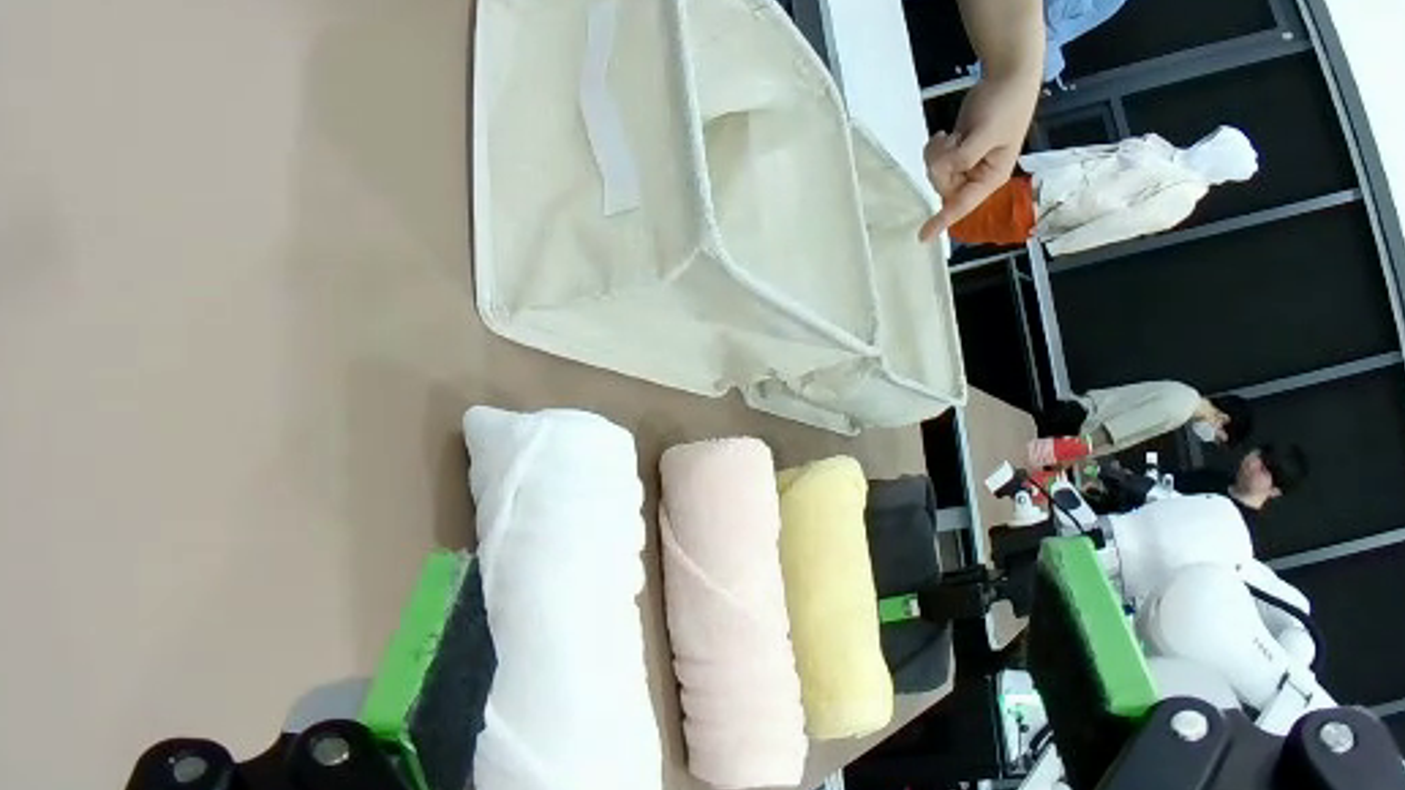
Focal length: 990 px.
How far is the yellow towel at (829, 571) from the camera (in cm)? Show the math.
True size ≈ 20.6 cm
Edges: (815, 463), (851, 736)
Size in the image = √((851 − 815)² + (736 − 463)²) = 275 px
Depth = focal length × true size / size in the image = 990 × 20.6 / 275 = 74.2 cm
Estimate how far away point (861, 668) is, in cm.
68.4
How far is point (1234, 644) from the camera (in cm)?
71.8
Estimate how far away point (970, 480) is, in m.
2.06
